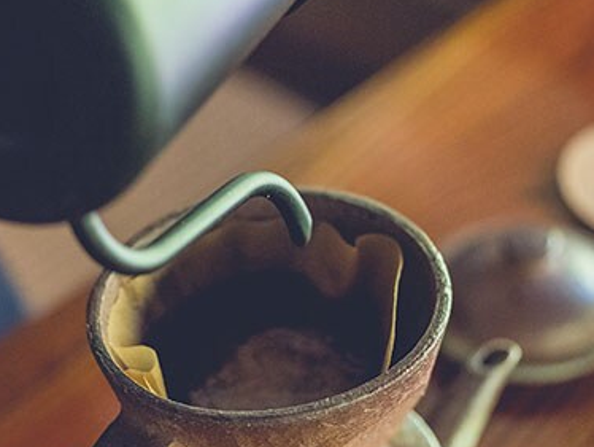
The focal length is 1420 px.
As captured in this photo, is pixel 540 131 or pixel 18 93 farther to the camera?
pixel 540 131

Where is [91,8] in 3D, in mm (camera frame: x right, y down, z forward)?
(-55, -57, 375)

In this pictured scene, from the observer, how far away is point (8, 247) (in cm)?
180

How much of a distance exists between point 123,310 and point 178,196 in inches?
50.2

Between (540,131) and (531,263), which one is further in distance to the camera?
(540,131)

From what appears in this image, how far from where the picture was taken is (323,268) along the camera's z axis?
0.57 metres

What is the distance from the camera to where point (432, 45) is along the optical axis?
103cm

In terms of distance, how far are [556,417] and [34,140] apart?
0.44 meters

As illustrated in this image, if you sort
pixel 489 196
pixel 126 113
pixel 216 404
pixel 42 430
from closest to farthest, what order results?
pixel 126 113, pixel 216 404, pixel 42 430, pixel 489 196

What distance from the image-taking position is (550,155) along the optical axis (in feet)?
3.09

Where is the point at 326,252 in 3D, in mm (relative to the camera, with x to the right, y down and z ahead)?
(12, 11, 566)

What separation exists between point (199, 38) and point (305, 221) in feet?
0.46

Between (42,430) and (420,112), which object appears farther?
(420,112)

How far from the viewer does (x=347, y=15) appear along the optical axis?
1.99 m

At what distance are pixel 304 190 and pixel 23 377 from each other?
28 centimetres

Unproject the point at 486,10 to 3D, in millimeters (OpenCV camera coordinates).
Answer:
(141, -158, 1055)

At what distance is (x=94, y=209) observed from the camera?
402 millimetres

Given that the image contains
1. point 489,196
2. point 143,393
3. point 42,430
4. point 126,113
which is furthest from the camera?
point 489,196

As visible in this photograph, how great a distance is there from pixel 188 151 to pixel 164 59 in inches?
59.3

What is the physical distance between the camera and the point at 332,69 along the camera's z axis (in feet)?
6.86

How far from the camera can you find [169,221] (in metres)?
0.55

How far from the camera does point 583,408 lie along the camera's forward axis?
767 millimetres

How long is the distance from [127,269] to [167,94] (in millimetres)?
67
